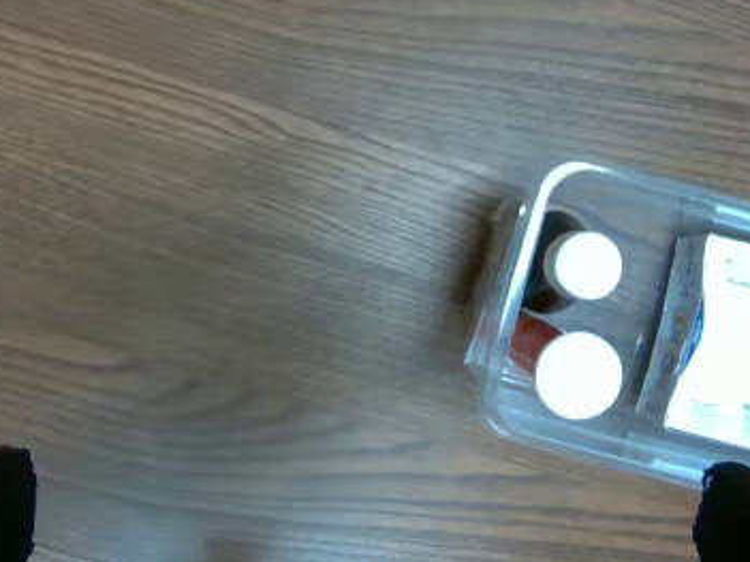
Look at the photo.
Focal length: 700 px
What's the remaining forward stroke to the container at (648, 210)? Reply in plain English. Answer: The along-axis distance from the fingertips to the container at (648, 210) works out to 31.5 centimetres.
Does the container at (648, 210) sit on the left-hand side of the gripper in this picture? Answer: No.
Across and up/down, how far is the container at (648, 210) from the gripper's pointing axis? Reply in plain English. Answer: In the gripper's own frame, pointing the fingers straight at the container at (648, 210) calls for a shift of 17.1 centimetres to the right and 9.5 centimetres down.
